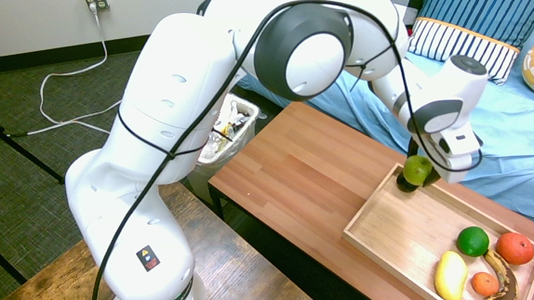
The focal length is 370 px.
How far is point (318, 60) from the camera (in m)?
0.371
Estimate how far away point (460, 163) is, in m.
0.742
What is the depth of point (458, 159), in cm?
74.1
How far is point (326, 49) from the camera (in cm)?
37.1
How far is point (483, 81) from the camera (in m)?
0.661
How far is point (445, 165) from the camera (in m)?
0.776
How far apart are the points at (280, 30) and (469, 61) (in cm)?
46.3
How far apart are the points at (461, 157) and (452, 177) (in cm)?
4.8
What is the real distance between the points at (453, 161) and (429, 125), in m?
0.127
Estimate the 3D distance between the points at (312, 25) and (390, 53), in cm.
17.5
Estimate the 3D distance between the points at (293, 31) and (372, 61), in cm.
17.5
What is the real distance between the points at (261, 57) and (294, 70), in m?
0.038
